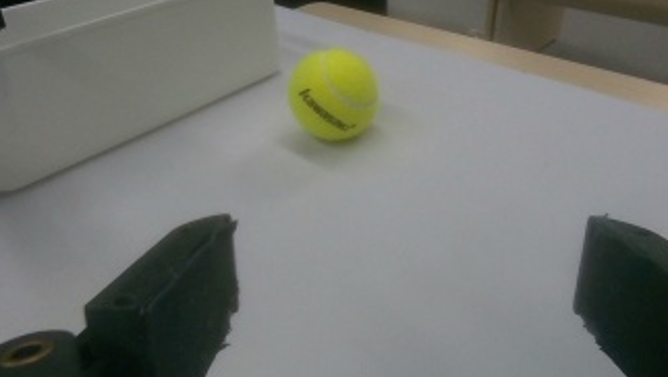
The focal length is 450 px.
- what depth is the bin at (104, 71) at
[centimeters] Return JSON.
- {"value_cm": 34.3}
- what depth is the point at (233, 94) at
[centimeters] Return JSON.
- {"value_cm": 43.2}
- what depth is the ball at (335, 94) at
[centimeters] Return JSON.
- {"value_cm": 31.4}
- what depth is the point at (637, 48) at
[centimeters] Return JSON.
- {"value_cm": 199.0}
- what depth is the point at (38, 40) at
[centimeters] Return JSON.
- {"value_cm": 30.7}
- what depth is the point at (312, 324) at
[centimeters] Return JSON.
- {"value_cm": 22.6}
